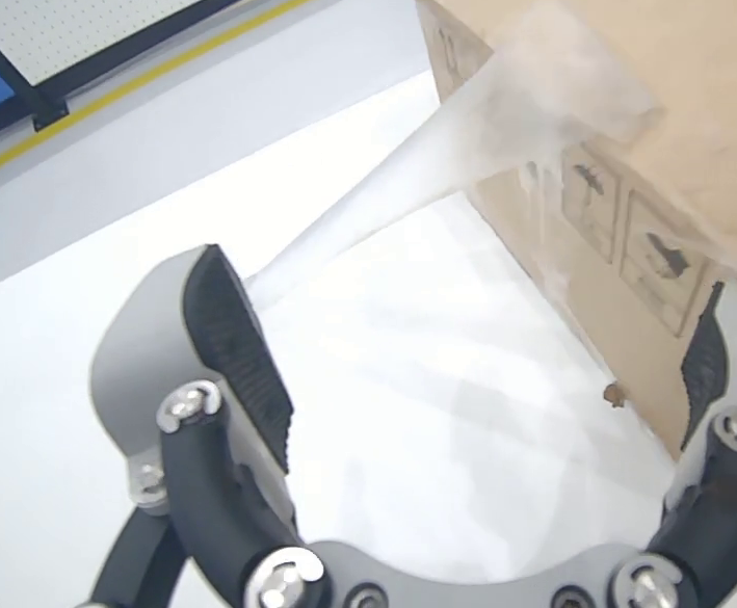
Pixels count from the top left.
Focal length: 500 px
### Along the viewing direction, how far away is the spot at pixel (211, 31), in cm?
Estimated at 210.1 cm.

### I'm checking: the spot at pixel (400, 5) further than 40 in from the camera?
Yes.

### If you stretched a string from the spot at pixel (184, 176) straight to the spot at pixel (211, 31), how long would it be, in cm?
90.7 cm or so.

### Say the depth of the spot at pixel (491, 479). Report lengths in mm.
Somewhere near 253 mm.

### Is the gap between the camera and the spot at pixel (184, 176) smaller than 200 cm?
Yes.

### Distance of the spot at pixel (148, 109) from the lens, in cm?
189.3 cm, roughly.

